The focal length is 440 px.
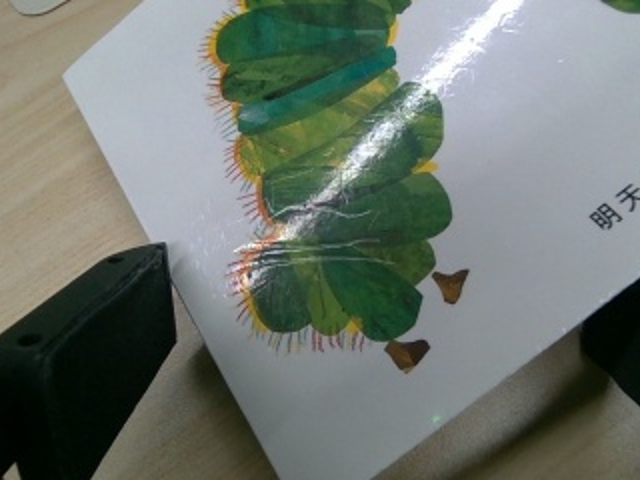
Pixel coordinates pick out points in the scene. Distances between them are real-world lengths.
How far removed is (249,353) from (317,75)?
0.187 ft

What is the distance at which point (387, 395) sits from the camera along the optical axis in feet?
0.239

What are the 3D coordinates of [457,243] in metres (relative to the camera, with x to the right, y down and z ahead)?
(0.024, 0.001, 0.074)

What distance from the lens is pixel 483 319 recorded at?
0.070 metres

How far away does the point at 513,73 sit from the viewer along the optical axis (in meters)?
0.085

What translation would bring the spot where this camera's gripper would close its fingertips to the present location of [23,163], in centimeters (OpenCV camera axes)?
(-10.6, -3.1, 2.3)

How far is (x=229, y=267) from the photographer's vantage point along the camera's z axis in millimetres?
87

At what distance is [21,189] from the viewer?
0.133 meters

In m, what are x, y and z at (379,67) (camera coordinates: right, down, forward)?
(0.012, -0.034, 0.085)

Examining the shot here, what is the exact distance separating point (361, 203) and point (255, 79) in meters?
0.038

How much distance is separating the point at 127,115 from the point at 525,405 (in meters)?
0.113

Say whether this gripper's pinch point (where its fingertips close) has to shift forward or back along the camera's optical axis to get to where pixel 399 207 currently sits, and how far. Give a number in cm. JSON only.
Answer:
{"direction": "back", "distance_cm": 3.5}

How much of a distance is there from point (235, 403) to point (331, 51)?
0.265 ft

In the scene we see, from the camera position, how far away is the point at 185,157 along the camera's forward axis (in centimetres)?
9.7

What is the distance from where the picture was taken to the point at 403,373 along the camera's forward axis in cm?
7.2

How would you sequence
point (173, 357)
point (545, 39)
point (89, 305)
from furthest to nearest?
point (173, 357) → point (545, 39) → point (89, 305)

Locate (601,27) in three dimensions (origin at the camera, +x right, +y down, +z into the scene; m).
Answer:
(0.056, -0.042, 0.083)

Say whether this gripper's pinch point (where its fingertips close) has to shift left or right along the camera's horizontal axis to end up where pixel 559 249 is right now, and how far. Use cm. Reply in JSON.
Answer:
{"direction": "right", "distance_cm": 2.3}

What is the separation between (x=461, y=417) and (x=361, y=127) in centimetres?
6.5

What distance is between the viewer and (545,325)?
0.066 metres

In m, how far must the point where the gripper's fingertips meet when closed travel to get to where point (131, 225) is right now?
0.069

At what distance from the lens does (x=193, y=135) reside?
9.7 centimetres

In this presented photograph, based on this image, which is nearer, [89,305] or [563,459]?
[89,305]

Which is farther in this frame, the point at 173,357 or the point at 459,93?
the point at 173,357

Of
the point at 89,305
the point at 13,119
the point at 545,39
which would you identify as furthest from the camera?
the point at 13,119

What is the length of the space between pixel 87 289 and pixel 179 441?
0.160ft
